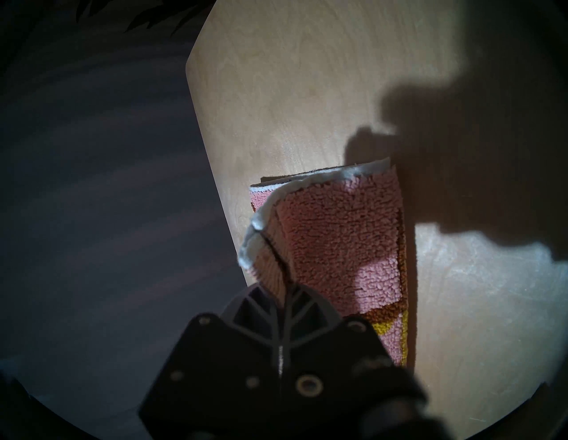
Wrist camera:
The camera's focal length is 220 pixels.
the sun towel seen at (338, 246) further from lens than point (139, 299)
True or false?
false

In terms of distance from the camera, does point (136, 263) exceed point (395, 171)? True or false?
true

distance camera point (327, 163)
16.5cm

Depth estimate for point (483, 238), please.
9.3cm

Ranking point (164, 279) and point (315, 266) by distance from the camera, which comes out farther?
point (164, 279)

